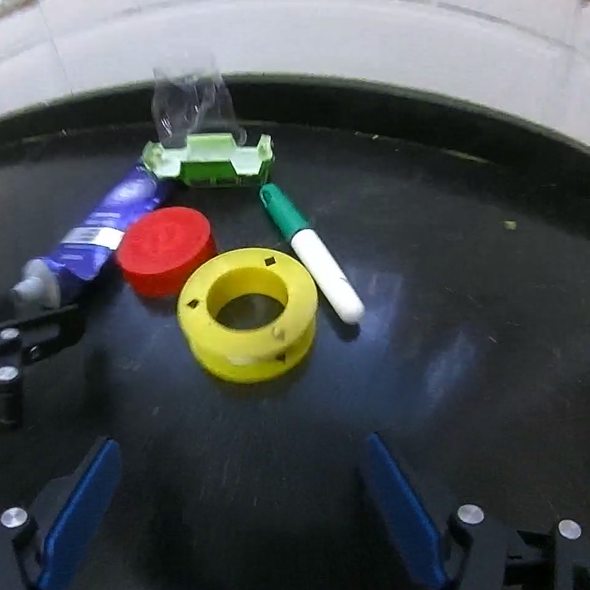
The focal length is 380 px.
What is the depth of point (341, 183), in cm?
20.8
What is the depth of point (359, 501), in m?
0.12
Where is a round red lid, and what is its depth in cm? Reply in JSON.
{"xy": [164, 246], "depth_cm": 17.3}
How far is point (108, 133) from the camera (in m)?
0.30
